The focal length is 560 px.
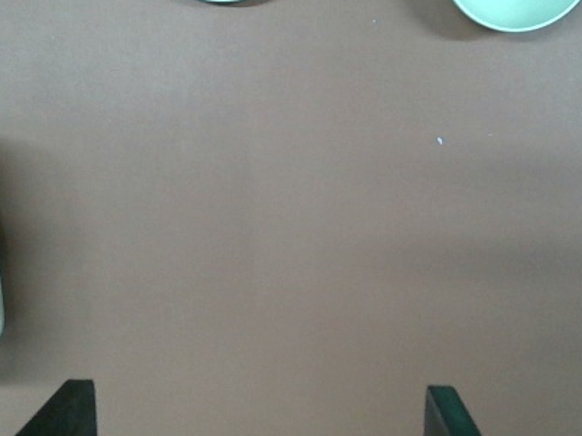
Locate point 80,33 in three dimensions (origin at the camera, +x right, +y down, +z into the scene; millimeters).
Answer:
(-208, -182, 546)

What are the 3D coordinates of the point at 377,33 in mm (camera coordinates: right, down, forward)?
(83, -177, 533)

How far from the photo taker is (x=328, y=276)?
58.6 cm

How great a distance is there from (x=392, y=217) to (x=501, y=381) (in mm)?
218

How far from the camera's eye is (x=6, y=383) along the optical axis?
0.630 m

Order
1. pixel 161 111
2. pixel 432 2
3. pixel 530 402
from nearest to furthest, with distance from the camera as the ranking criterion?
pixel 432 2 → pixel 161 111 → pixel 530 402

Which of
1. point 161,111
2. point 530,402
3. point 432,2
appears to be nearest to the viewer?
point 432,2

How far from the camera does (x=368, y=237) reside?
575 millimetres

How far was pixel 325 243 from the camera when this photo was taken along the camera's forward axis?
579mm

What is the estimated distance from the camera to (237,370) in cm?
61.4

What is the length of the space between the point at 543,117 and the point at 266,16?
28.8 cm

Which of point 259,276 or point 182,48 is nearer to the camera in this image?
point 182,48

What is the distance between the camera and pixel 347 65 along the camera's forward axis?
1.772 feet

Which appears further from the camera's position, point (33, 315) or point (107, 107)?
point (33, 315)

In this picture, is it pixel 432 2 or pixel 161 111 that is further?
pixel 161 111

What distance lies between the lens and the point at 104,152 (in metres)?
0.570

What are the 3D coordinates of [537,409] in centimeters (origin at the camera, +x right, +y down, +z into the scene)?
(26.8, 20.7, 60.6)

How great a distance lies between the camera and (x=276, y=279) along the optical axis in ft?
1.934

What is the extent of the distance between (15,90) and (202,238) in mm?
241

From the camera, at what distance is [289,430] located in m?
0.626

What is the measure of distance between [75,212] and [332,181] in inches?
10.61

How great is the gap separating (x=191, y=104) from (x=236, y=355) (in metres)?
0.271

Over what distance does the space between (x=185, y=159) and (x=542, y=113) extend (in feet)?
1.168
